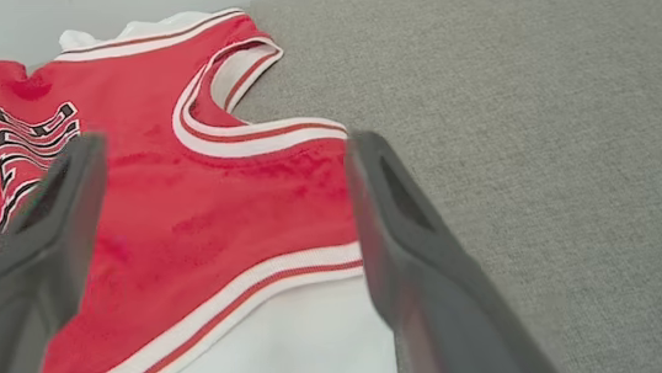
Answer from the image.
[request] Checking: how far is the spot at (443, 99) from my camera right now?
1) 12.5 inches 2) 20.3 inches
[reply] 1) 12.5 inches
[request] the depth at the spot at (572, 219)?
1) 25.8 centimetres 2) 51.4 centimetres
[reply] 1) 25.8 centimetres
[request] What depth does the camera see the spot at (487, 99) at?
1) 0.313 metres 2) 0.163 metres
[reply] 1) 0.313 metres
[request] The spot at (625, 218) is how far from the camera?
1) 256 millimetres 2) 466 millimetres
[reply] 1) 256 millimetres
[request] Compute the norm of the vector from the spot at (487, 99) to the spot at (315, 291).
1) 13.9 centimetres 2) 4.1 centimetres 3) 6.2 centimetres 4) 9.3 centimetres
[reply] 1) 13.9 centimetres
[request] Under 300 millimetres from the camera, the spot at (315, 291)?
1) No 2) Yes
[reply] 2) Yes
